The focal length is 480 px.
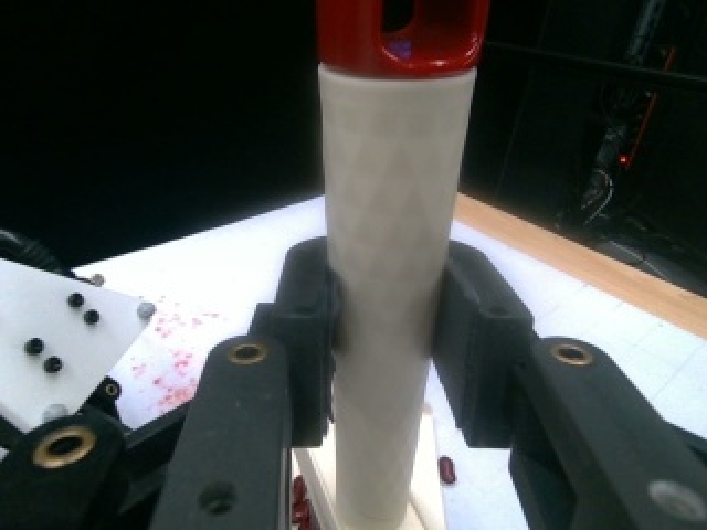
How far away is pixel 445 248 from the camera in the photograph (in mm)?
89

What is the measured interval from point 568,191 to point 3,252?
5.996 ft

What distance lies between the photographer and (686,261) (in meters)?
1.69

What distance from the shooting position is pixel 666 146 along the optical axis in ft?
5.53

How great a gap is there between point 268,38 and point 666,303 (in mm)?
827

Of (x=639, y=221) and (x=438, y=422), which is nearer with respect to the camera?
(x=438, y=422)

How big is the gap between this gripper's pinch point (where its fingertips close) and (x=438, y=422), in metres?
0.20

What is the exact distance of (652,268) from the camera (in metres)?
1.76

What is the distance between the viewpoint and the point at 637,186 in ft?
5.95

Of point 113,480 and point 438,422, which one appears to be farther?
point 438,422

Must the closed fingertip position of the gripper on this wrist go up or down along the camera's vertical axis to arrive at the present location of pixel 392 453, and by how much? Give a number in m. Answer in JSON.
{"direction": "down", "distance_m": 0.039}

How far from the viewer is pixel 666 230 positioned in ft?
5.71

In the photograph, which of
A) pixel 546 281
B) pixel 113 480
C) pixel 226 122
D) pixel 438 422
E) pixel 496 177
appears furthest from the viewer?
pixel 496 177

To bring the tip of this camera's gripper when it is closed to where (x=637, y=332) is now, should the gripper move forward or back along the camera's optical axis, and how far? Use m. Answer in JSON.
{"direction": "forward", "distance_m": 0.252}

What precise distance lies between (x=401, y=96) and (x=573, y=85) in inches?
57.40

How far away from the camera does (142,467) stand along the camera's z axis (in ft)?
0.21

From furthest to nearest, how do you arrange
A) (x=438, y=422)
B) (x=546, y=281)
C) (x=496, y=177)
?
(x=496, y=177)
(x=546, y=281)
(x=438, y=422)

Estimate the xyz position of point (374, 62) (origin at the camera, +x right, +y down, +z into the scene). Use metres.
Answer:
(0.003, -0.028, 0.067)

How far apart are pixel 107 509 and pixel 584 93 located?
60.51 inches

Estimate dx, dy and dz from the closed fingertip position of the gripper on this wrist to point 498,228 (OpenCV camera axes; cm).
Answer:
(15.2, -4.7, 41.8)

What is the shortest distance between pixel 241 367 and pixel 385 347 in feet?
0.11

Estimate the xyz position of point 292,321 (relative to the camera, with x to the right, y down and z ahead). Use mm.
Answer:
(-9, 9, 74)

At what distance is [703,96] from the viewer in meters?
0.90

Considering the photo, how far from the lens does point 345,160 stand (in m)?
0.08

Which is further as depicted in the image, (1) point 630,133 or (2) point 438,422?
(1) point 630,133

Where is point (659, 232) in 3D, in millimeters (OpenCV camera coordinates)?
(1113, -117, 1766)

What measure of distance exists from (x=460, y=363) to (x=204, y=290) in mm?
331
